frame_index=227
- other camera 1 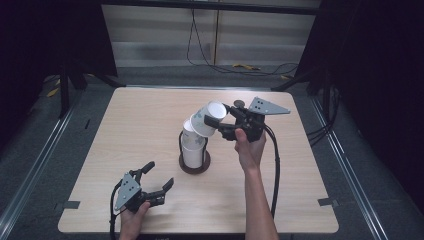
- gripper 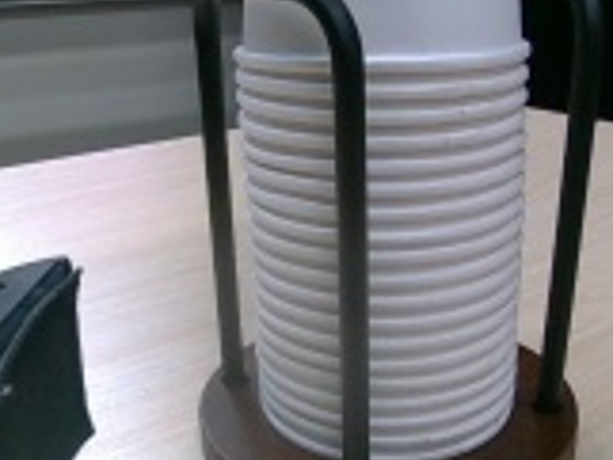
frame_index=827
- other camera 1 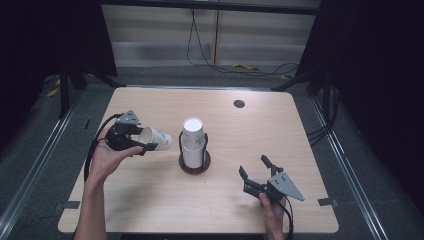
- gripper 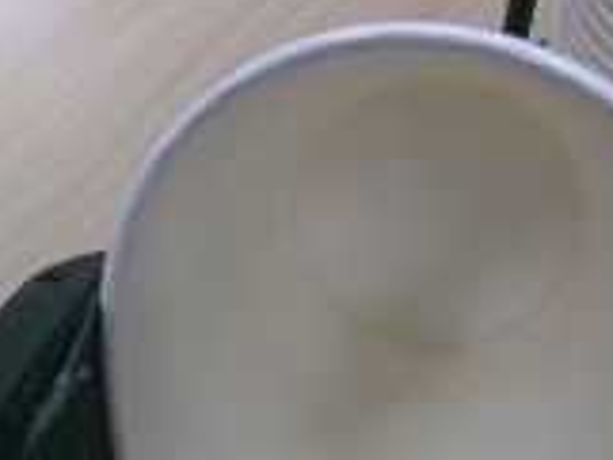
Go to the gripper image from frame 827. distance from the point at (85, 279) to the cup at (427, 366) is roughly 5.1 cm
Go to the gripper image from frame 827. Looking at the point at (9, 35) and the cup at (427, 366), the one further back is the point at (9, 35).
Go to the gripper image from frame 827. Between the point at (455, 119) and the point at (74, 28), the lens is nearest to the point at (455, 119).
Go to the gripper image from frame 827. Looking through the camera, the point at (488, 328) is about 11.9 cm away.
